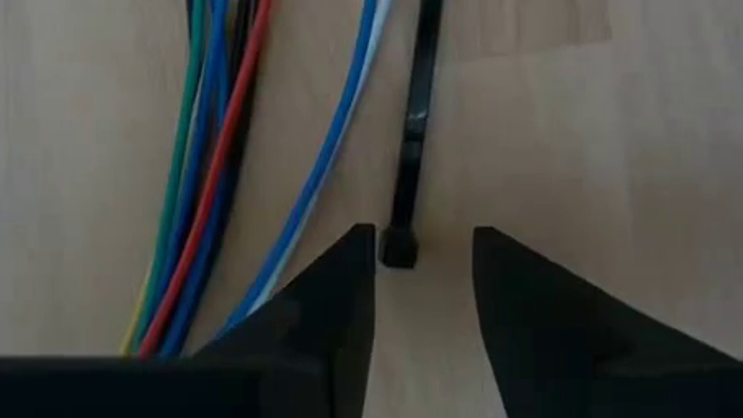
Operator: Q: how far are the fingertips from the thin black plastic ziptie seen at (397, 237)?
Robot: ~7 mm
